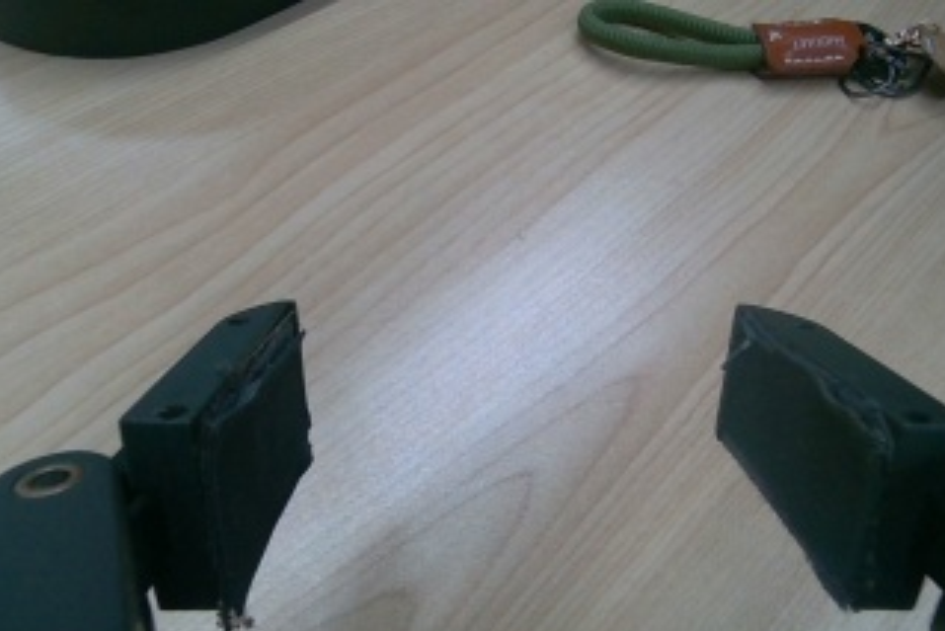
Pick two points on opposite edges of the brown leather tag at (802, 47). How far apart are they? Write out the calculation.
Physical span: about 3.4 cm
Endpoints: (765, 47), (860, 47)
Apparent span = 860 - 765 = 95 px
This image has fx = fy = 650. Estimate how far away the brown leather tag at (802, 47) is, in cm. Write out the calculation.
Distance from the camera = focal length * physical span / apparent span = 650 * 3.4 / 95 = 23.3 cm
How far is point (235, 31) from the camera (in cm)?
22.8
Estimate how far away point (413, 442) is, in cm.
16.0
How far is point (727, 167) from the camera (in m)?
0.210
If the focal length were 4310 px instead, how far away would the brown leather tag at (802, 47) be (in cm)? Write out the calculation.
Distance from the camera = focal length * physical span / apparent span = 4310 * 3.4 / 95 = 154.3 cm
